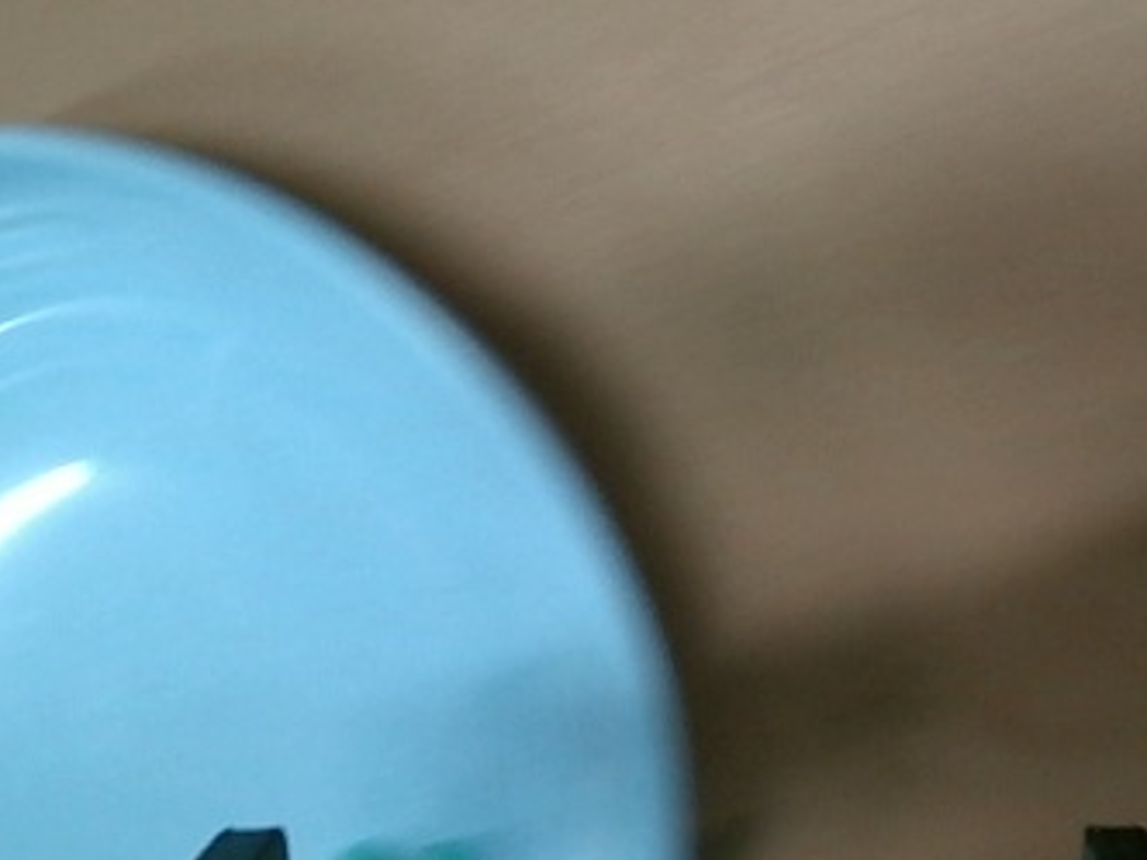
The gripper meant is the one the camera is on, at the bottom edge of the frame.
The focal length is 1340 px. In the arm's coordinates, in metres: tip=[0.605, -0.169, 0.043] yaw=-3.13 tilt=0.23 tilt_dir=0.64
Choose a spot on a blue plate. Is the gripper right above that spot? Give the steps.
Blue plate: pixel (77, 547)
Going straight down, the gripper lands at: (764, 678)
Error right in the image ~ -0.118 m
Error up in the image ~ 0.016 m
Image right, in the arm's axes = (cos(yaw), sin(yaw)) = (cos(-3.13), sin(-3.13)) = (-1.000, -0.012)
Image up, in the arm's axes = (-sin(yaw), cos(yaw)) = (0.012, -1.000)
Move = error right * image right + error up * image up = -0.118 * (-1.000, -0.012) + 0.016 * (0.012, -1.000) = (0.118, -0.015) m
Goal = tip + move = (0.605, -0.169) + (0.118, -0.015) = (0.723, -0.184) m
Length of the move = sqrt(0.118**2 + (-0.015)**2) = 0.119 m
Lined up (within 0.02 m)? 0.119 >= 0.02, so no
